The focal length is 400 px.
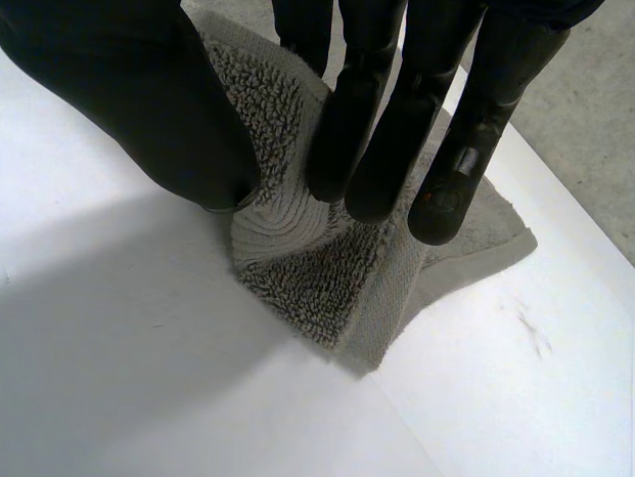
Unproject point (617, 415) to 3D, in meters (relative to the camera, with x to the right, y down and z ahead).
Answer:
(0.224, 0.132, 0.304)

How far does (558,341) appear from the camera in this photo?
311 millimetres

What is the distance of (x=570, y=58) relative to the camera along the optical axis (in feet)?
1.770

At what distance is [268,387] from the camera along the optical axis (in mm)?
155

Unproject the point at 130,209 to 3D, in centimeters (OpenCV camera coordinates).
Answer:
(-7.5, -1.2, 16.0)

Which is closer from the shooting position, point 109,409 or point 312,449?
point 109,409

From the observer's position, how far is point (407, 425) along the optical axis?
0.184 meters

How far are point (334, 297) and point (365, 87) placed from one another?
0.289ft

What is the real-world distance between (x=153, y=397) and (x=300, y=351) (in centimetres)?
6.2

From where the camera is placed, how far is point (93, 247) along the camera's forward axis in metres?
0.144

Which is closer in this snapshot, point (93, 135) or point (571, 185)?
point (93, 135)

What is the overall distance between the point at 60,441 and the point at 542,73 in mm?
662

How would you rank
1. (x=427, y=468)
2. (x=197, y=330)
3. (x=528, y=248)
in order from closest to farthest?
(x=197, y=330)
(x=427, y=468)
(x=528, y=248)

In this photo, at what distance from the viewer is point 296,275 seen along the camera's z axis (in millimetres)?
174

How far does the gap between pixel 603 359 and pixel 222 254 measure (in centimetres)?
34.1

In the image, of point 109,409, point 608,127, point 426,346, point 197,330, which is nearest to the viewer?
point 109,409

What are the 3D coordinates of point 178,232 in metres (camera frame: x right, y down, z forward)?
(-0.058, -0.002, 0.167)

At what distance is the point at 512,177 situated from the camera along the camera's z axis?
459 mm

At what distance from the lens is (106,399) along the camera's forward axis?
0.122 meters

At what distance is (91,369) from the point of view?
4.89 inches

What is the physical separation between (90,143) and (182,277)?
0.228ft

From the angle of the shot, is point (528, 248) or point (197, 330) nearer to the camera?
point (197, 330)

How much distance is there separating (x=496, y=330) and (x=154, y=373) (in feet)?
0.721
